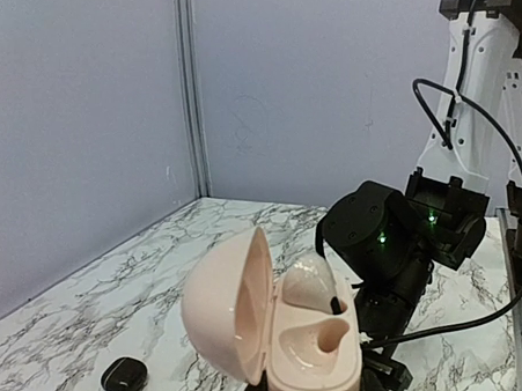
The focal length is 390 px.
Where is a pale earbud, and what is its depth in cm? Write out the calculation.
Position in the image: (309, 287)
Edge pixels: (283, 278), (335, 285)
Size in pixels = sqrt((335 - 283)^2 + (285 - 278)^2) = 52 px
Physical size: about 1.3 cm
Distance from the camera = focal length * physical size / size in pixels = 390 * 1.3 / 52 = 9.8 cm
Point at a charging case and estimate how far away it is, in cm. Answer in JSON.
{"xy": [242, 327], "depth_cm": 7.5}
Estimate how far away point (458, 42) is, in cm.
35.6
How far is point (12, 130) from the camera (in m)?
0.517
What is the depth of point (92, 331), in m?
0.455
